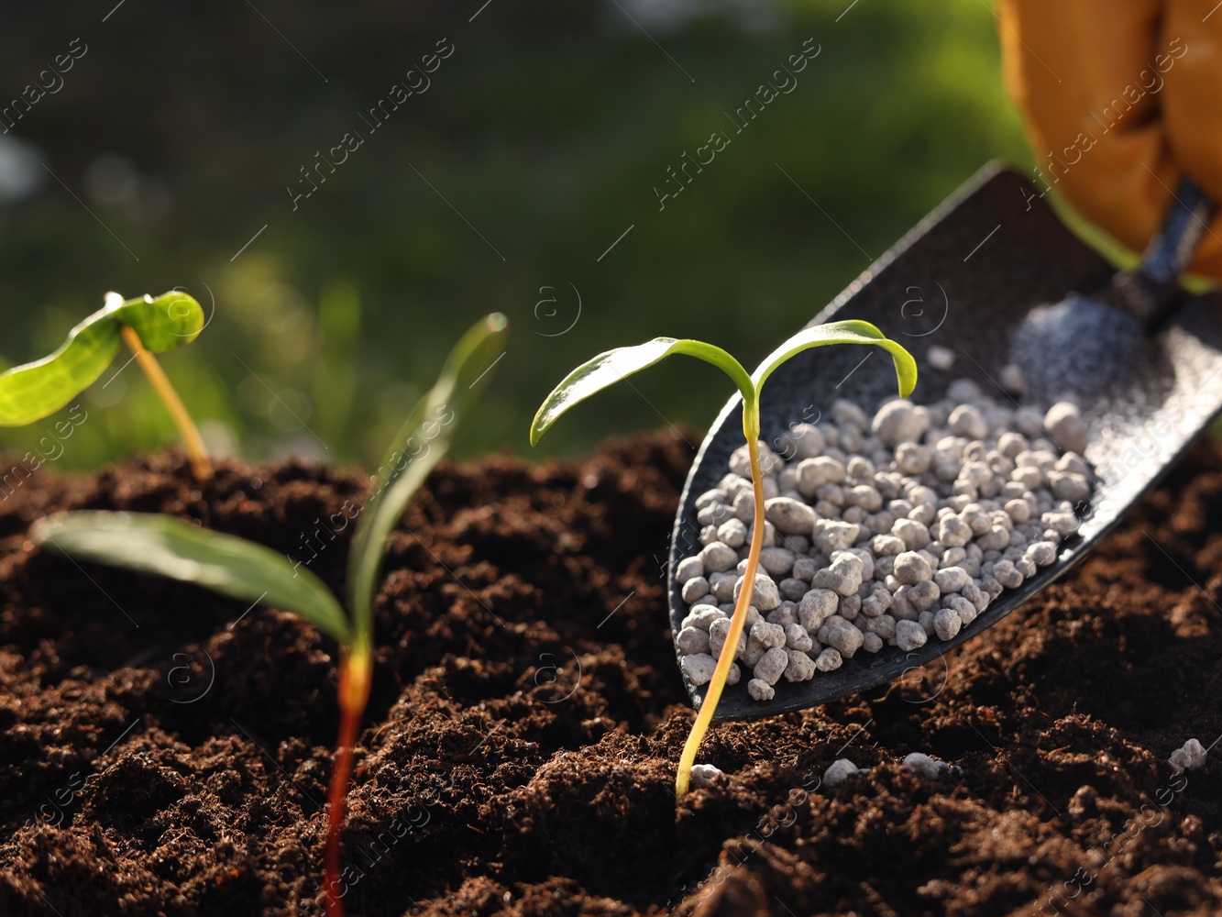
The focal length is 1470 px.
1. How far off is the seedling stem located at [737, 608] from whoever took this picture? Roughly is fine. Don't use digits.
Twenty-two centimetres.
2. Next: overall length of the seedling stem located at [737, 608]. Roughly is fine. Don't use digits.
Six centimetres.
3. the reddish stem located at [341, 782] vs the pile of fertilizer granules located at [879, 530], which is further away
The pile of fertilizer granules.
4. How far away from the viewer does the green leaf located at [417, 457] sit? Roughly is fine. Don't use digits.
Twenty centimetres.
